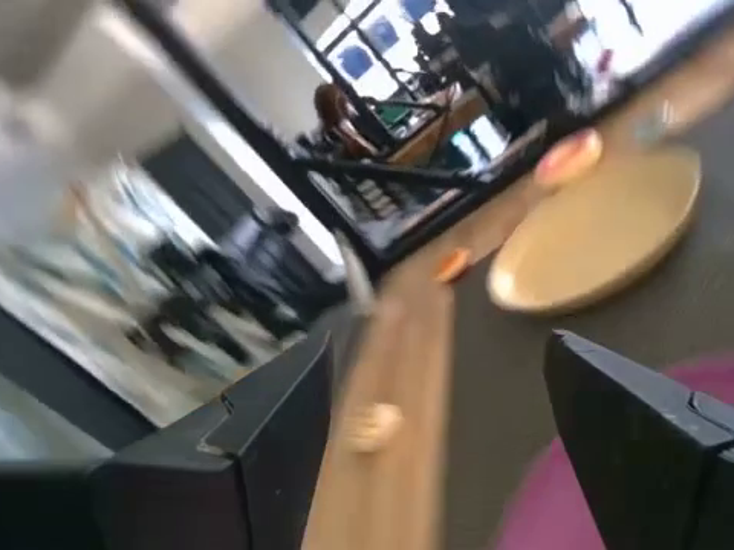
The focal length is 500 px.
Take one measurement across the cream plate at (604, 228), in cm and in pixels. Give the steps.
Actual size ≈ 19.4 cm
Edges: (496, 302), (700, 166)
Size in pixels = √((700 − 496)² + (302 − 166)²) = 245 px
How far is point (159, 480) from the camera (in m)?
0.041
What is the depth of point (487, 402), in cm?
39.0
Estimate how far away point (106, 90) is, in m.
2.773
